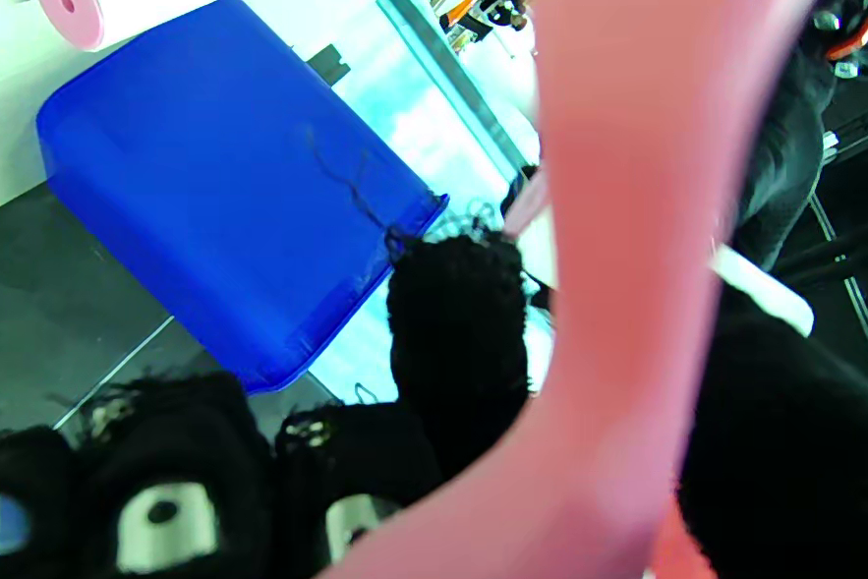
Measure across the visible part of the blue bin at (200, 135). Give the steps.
Actual span ~ 24.5 cm
Opposite edges: (104, 60), (359, 306)
Apparent span = sqrt((359 - 104)**2 + (306 - 60)**2) = 354 px
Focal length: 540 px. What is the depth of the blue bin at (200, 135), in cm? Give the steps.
Distance = focal length * actual span / apparent span = 540 * 24.5 / 354 = 37.4 cm
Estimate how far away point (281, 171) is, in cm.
40.8
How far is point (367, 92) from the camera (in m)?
0.958
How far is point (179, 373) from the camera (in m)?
0.516
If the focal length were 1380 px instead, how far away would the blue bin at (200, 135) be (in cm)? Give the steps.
Distance = focal length * actual span / apparent span = 1380 * 24.5 / 354 = 95.5 cm
